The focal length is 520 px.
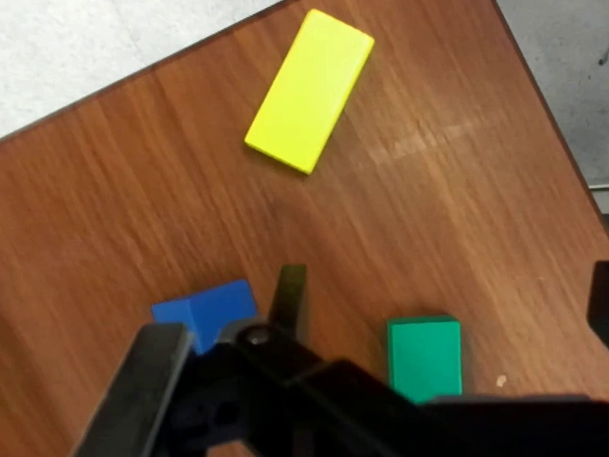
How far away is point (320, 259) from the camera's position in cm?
23.0

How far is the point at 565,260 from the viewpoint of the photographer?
225 millimetres

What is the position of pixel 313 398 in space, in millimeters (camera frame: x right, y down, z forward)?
(2, 29, 88)

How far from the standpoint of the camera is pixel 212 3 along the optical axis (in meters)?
0.233

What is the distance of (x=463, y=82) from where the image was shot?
0.227 m

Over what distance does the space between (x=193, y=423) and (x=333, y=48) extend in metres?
0.157

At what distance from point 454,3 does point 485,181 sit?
0.081 m

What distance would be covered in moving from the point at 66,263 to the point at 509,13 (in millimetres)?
961

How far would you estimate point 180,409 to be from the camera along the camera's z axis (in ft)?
0.334

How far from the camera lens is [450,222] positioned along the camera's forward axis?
0.227m

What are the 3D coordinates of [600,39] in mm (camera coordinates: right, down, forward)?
(562, -360, 940)

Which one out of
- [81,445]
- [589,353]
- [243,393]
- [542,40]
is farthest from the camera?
[542,40]

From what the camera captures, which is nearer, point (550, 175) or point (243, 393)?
point (243, 393)

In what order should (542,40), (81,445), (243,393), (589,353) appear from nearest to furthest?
(81,445), (243,393), (589,353), (542,40)

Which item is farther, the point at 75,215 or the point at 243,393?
the point at 75,215

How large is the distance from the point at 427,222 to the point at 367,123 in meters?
0.051

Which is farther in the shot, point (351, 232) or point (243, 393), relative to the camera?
point (351, 232)

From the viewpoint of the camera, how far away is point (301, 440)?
0.318 feet

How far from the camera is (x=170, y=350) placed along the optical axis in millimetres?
110

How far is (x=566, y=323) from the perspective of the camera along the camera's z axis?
225 millimetres

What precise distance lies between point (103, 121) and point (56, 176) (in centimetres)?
3.1

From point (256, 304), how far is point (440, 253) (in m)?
0.083

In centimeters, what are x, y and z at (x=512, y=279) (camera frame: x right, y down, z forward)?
(9.3, 2.3, 22.6)
